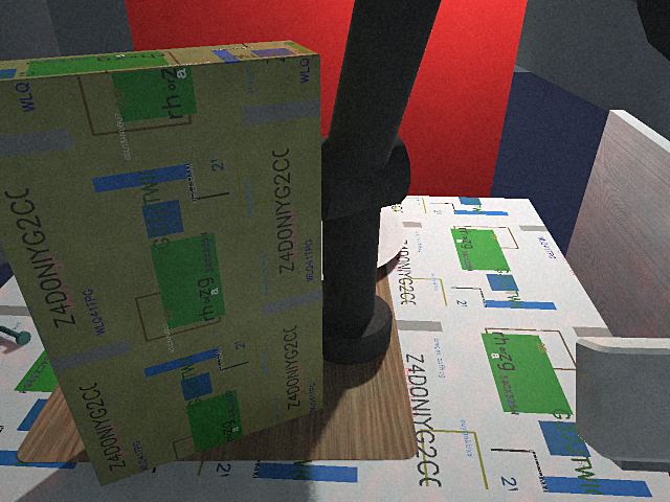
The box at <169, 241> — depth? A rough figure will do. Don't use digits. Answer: twelve inches
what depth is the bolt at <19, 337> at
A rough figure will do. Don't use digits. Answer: twenty inches
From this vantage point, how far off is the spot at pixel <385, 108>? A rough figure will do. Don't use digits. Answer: fourteen inches
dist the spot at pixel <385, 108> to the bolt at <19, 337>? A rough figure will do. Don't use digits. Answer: seventeen inches
